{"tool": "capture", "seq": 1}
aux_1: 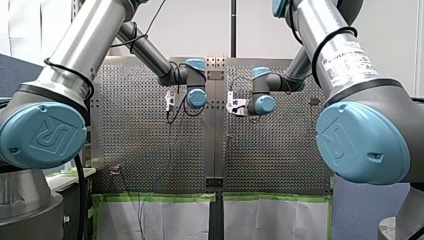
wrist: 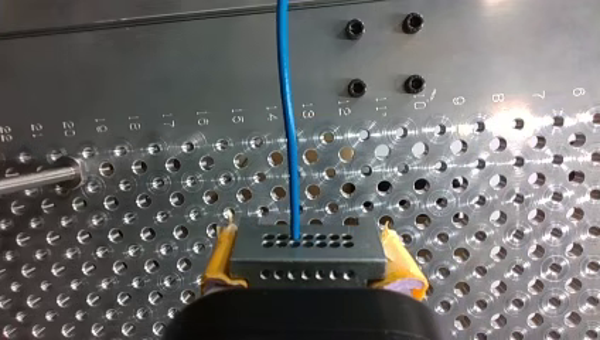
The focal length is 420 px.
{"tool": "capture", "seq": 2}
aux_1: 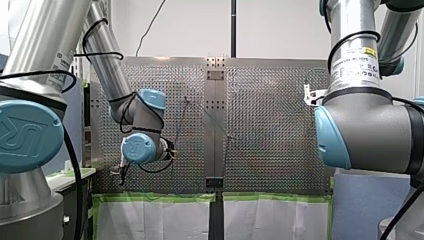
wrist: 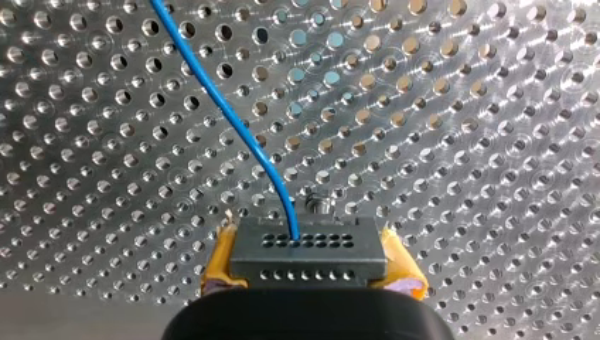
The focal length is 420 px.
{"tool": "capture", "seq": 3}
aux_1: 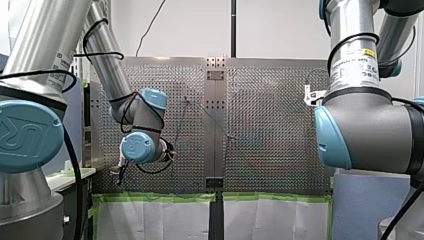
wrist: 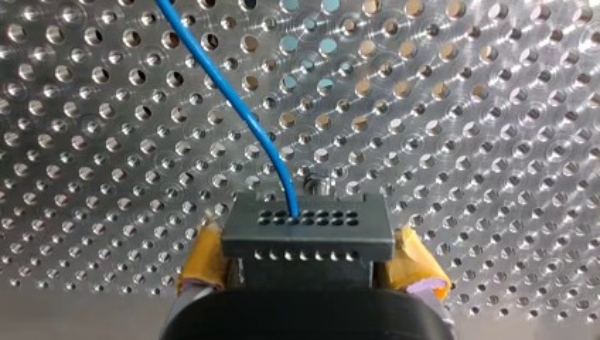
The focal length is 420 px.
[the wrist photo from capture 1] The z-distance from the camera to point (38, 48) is 9.6 inches.
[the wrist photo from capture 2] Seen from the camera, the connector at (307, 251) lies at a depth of 4.5 inches.
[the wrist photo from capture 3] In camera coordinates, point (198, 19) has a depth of 8.4 inches.
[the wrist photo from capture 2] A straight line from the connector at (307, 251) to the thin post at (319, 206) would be 5.9 inches long.
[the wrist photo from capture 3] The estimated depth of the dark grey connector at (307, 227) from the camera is 4.3 inches.
